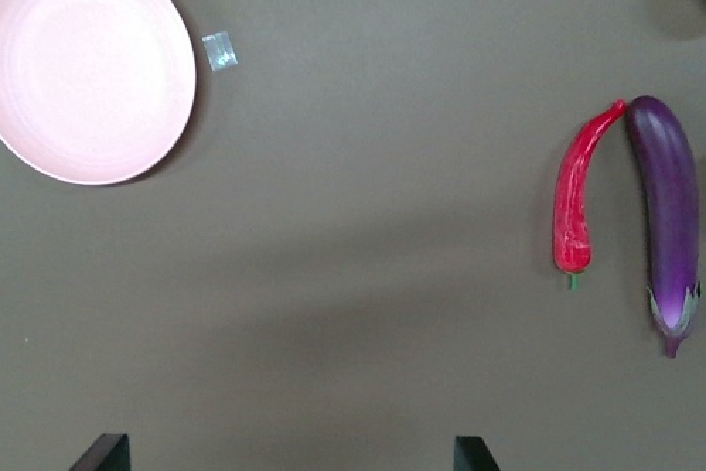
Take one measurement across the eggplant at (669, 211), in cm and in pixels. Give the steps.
Physical span ≈ 22.4 cm
Endpoints: (655, 98), (686, 336)
Apparent span = √((686 − 655)² + (336 − 98)²) = 240 px
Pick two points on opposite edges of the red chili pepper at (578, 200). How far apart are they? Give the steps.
Physical span ≈ 14.3 cm
Endpoints: (562, 269), (598, 115)
Apparent span = √((598 − 562)² + (269 − 115)²) = 158 px
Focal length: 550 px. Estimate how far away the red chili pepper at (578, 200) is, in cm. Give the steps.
Distance = focal length × physical span / apparent span = 550 × 14.3 / 158 = 49.8 cm
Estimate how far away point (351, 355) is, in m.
0.549
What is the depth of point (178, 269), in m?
0.535
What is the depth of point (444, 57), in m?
0.486
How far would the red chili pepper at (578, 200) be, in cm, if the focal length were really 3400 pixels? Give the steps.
Distance = focal length × physical span / apparent span = 3400 × 14.3 / 158 = 307.7 cm
